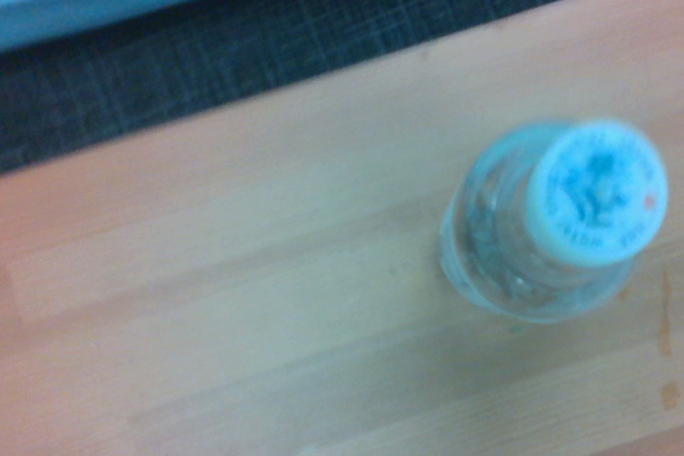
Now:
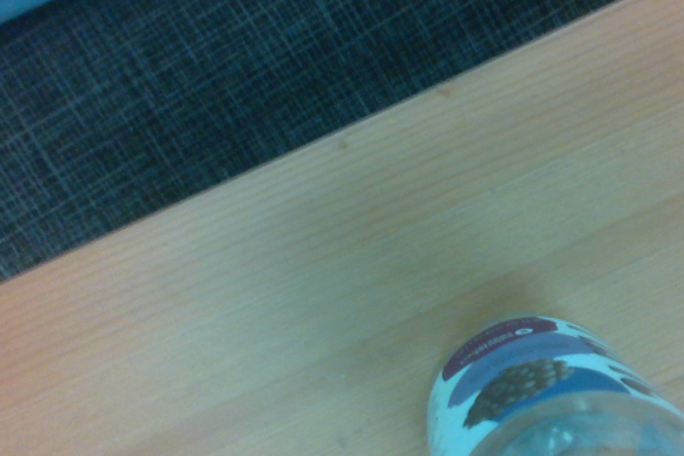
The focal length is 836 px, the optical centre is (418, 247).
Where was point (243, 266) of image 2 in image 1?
[342, 134]
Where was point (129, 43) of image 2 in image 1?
[220, 64]
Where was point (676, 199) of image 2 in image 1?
[645, 124]
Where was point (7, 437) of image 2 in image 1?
[161, 235]
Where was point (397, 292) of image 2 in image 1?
[445, 166]
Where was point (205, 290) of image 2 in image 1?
[313, 148]
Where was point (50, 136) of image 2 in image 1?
hidden
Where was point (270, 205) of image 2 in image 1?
[366, 93]
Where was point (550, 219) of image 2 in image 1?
[557, 127]
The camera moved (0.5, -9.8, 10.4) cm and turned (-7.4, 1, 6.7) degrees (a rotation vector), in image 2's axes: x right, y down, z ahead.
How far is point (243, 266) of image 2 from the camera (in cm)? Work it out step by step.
Same point in image 1: (342, 134)
Lens distortion: small
With the camera's turn undone = (342, 134) rotated by (7.4, -1, -6.7) degrees = (306, 32)
Parallax in y = 32 - 266 = -234 px
Pixels from centre = 32 - 247 = -215 px
Depth = (focal length · move down - pixels from centre · move ahead) / parallax = (836 · (-9.8) - (-215) · 10.4) / (-234) = (-8192.8 - (-2236)) / (-234) = -5956.8 / (-234) = 25.5 cm
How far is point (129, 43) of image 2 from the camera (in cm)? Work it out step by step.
Same point in image 1: (220, 64)
Lens distortion: small
With the camera's turn undone = (220, 64) rotated by (7.4, -1, -6.7) degrees = (170, -27)
Parallax in y = -27 - 43 = -70 px
Pixels from centre = -27 - 247 = -274 px
Depth = (focal length · move down - pixels from centre · move ahead) / parallax = (836 · (-9.8) - (-274) · 10.4) / (-70) = (-8192.8 - (-2849.6)) / (-70) = -5343.2 / (-70) = 76.3 cm
